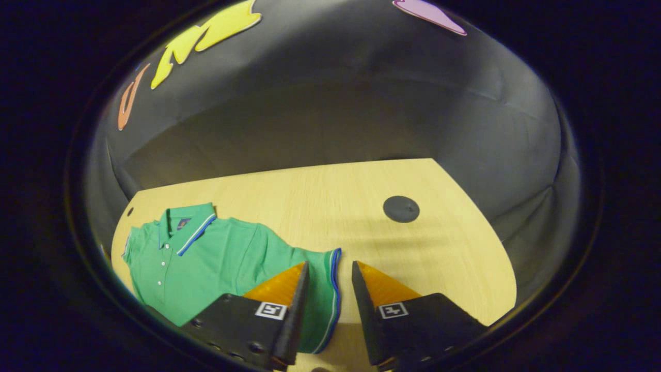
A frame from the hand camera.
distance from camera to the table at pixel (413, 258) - 0.15 m
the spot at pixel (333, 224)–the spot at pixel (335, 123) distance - 0.18 m
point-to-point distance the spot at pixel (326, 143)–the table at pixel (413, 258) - 0.25 m
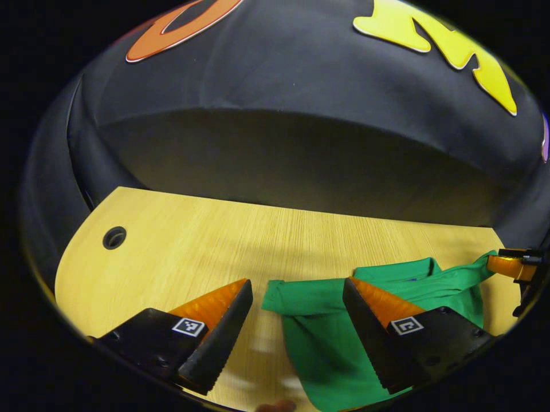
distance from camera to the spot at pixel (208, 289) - 0.21 m
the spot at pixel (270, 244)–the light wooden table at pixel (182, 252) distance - 0.14 m
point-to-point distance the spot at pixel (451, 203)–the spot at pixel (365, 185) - 0.21 m
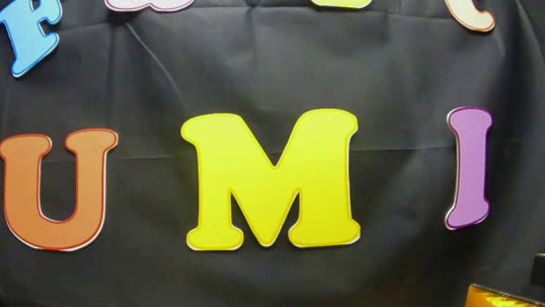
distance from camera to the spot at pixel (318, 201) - 0.58 m
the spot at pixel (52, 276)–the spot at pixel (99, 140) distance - 0.34 m
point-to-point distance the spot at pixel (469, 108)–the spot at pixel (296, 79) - 0.40 m
